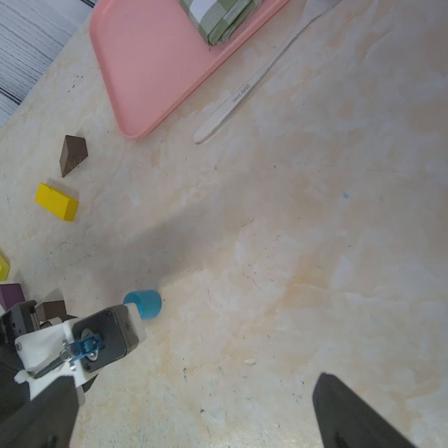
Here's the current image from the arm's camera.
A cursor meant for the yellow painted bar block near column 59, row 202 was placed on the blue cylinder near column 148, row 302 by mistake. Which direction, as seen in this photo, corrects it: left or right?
left
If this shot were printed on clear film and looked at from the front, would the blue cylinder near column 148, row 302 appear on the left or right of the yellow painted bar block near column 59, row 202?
right
